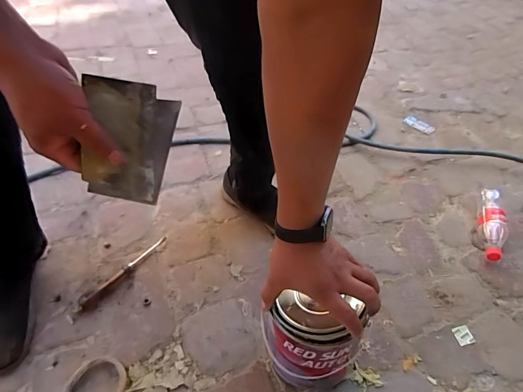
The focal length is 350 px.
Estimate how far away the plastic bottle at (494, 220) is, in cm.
85.5
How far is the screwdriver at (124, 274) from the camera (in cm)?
70.0
